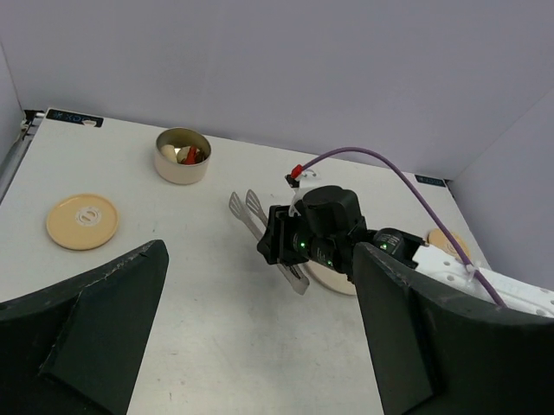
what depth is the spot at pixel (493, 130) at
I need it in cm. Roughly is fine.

Maybe 93 cm.

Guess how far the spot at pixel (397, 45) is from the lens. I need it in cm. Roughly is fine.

I'd estimate 71 cm.

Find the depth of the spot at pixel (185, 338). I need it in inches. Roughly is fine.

It's roughly 21 in from the lens.

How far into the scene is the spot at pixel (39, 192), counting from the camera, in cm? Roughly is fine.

Close to 62 cm.

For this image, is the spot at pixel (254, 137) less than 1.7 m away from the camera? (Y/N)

Y

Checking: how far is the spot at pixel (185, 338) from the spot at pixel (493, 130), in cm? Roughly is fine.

It's about 95 cm.

